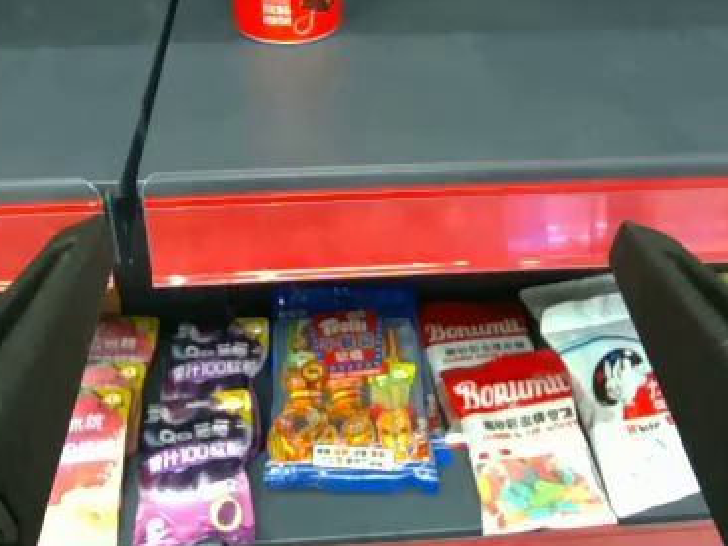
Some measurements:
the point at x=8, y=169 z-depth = 28 centimetres
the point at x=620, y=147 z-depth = 31 centimetres
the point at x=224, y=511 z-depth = 58 centimetres
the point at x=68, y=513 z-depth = 57 centimetres
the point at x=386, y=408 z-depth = 64 centimetres
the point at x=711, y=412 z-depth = 10 centimetres
